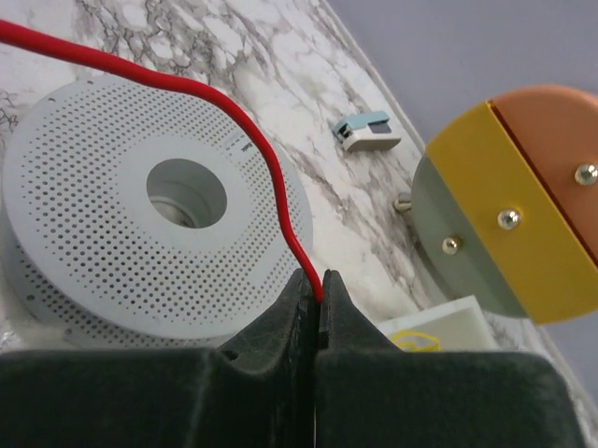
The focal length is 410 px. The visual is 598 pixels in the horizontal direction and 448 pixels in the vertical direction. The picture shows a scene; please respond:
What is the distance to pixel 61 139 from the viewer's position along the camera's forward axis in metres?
0.249

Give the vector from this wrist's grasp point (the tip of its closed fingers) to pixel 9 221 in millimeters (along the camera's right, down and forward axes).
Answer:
(-154, -21, 68)

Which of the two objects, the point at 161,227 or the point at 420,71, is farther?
the point at 420,71

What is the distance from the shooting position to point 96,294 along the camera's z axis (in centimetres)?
22.0

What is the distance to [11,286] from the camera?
0.261 m

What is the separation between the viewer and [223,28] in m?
0.497

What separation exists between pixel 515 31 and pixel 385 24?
20.6 centimetres

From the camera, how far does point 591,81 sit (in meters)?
0.471

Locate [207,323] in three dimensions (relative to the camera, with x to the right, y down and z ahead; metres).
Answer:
(-0.053, 0.059, 0.244)

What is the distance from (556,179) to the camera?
0.358 m

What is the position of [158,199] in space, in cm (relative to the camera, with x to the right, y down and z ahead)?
(-11.2, -2.0, 33.6)

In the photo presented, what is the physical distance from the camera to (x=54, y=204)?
230mm

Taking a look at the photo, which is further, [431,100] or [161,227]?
[431,100]

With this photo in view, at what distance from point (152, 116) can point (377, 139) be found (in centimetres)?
30.8

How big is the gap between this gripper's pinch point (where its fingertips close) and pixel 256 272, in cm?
13.5

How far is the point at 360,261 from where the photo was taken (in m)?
0.435

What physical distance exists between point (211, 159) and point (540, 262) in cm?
31.4

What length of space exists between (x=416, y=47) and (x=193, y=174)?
0.470 m

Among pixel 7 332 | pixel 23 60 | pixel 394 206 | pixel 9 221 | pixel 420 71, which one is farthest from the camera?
pixel 420 71

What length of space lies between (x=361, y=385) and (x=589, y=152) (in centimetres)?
40.4

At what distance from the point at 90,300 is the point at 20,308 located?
0.243 feet

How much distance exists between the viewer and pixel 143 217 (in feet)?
0.833

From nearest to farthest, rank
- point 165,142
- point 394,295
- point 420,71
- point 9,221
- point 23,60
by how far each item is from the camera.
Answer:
point 9,221
point 165,142
point 23,60
point 394,295
point 420,71

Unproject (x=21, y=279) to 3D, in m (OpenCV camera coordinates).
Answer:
(-0.170, 0.034, 0.264)

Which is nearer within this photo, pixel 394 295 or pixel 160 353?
pixel 160 353

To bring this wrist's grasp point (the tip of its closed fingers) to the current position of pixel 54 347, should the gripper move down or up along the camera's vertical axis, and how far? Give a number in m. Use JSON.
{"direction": "down", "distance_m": 0.055}

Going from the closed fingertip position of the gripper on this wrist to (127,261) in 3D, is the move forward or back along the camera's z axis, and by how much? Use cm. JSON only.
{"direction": "forward", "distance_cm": 8.8}
